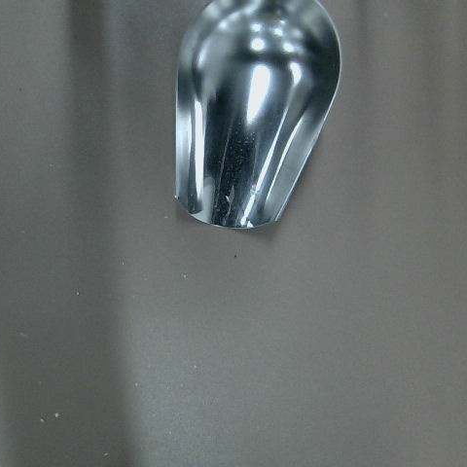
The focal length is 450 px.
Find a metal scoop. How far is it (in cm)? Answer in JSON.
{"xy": [260, 60], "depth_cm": 28.2}
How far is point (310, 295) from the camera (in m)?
0.312
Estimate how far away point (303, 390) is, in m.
0.315
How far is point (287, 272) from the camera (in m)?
0.311
